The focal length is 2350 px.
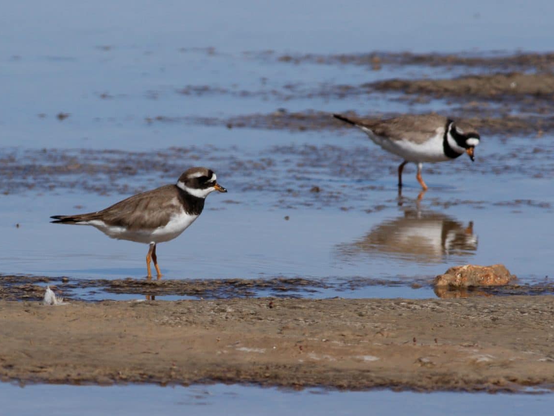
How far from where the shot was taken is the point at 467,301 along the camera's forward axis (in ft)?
57.3

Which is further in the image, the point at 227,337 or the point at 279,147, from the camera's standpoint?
the point at 279,147

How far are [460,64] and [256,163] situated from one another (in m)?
19.0

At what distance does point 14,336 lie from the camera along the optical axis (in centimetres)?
1487

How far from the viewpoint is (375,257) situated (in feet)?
70.0

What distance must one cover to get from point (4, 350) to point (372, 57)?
3546 cm

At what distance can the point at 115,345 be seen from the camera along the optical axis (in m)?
14.7

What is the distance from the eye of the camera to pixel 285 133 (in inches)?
1355

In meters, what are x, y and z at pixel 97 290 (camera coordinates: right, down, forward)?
(-1.40, 0.64, 18.38)

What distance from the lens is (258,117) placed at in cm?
3656

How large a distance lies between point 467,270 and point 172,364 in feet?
17.8

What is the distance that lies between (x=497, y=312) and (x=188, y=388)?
3990 mm

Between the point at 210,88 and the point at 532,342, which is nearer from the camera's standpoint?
the point at 532,342

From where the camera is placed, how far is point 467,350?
14517 mm

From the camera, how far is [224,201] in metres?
26.0

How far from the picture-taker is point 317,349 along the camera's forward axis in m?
14.5

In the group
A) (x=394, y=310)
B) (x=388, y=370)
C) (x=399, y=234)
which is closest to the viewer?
(x=388, y=370)

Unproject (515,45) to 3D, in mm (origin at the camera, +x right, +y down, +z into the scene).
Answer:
(5497, -3732, 54221)

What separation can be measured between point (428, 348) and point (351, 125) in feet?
58.4

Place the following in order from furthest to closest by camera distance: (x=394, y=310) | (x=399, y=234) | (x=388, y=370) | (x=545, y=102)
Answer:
(x=545, y=102) → (x=399, y=234) → (x=394, y=310) → (x=388, y=370)

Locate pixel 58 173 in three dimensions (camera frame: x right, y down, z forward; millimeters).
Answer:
(-2626, -414, 28234)

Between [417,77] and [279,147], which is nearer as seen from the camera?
[279,147]

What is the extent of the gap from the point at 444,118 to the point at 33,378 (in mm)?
17152
